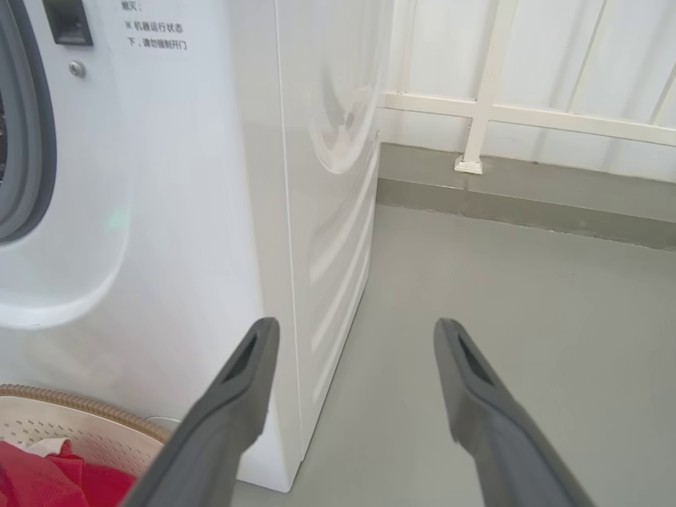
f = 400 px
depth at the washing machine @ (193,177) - 20.1cm.
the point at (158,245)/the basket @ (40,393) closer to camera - The point at (158,245).
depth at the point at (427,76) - 96.4cm.
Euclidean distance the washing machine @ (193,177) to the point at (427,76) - 90.6cm.
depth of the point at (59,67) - 20.6cm.
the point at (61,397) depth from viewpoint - 38.6cm.
